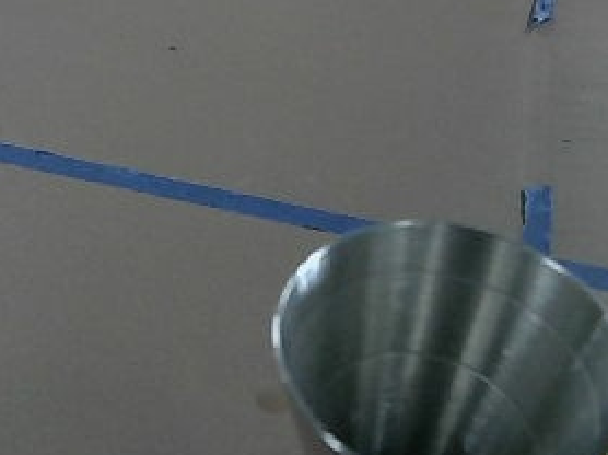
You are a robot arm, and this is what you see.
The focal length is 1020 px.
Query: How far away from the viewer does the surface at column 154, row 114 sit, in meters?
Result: about 0.363 meters
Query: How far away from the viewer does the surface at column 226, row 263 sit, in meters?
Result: about 0.310 meters
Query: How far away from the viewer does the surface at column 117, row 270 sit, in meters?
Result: about 0.303 meters
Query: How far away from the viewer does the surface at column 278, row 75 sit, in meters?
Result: about 0.391 meters
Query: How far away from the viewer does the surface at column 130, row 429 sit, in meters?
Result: about 0.261 meters
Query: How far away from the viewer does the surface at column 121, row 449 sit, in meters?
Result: about 0.257 meters
